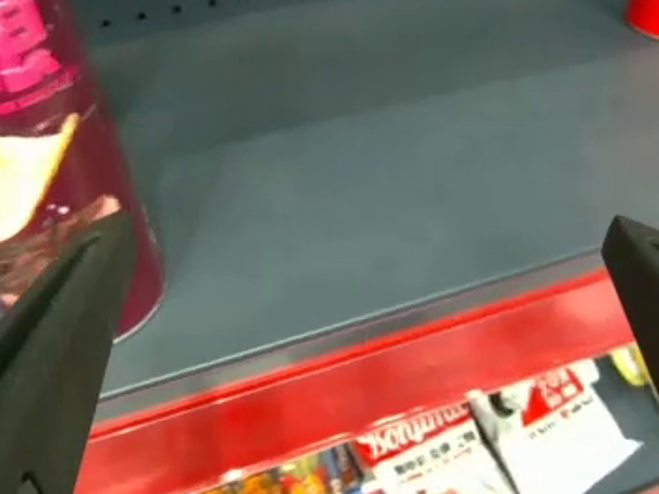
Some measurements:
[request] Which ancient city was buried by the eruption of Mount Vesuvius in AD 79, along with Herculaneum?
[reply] Pompeii
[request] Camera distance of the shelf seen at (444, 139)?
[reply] 33 centimeters
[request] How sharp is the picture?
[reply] Somewhat blurry
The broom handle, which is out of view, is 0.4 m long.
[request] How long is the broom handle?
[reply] 0.4 m
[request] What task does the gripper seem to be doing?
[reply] Picking or placing store items
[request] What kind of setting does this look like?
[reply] Store-style display shelving
